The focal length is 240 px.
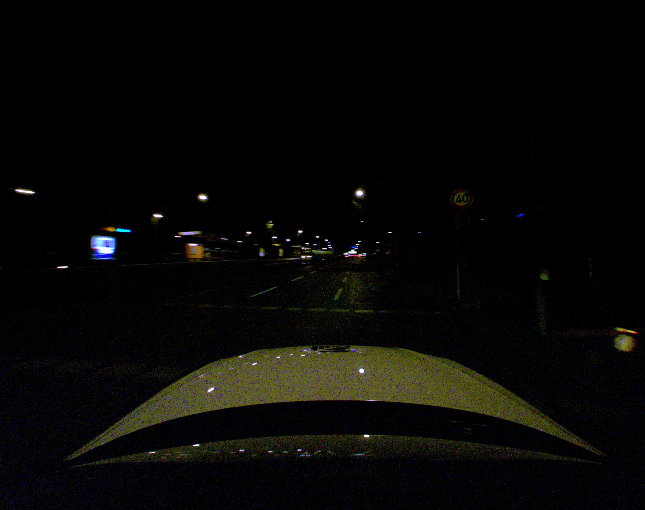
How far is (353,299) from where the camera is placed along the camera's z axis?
8.51 metres

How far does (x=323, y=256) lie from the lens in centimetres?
7418

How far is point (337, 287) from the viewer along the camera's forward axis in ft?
39.0

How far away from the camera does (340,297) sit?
8.88 metres

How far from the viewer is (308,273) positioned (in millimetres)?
21093

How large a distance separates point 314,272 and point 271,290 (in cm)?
1151

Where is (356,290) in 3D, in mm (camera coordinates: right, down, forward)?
(1331, 1645, 10889)

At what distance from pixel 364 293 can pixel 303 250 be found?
51051 millimetres

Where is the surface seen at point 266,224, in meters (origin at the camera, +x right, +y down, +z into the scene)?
(-16.56, -7.75, 66.24)

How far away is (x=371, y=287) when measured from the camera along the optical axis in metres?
11.6

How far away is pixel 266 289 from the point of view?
1093cm

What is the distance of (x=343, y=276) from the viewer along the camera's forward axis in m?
18.3

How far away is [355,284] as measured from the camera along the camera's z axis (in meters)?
13.2

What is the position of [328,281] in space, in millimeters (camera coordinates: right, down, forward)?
(91, 1658, 14613)
